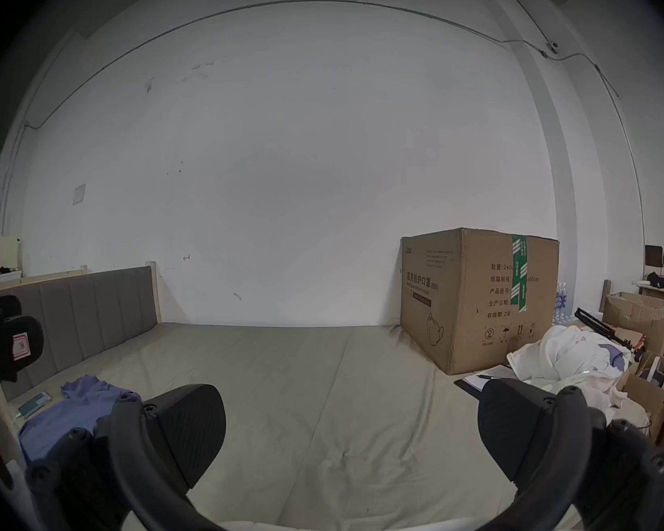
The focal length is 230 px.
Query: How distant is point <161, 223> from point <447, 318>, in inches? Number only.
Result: 63.5
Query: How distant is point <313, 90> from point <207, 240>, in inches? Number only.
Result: 43.5
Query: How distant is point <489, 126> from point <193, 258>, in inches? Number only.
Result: 84.0
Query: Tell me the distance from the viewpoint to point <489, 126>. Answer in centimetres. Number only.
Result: 116.2
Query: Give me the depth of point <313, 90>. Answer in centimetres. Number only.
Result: 115.8
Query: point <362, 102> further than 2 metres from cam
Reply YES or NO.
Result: NO
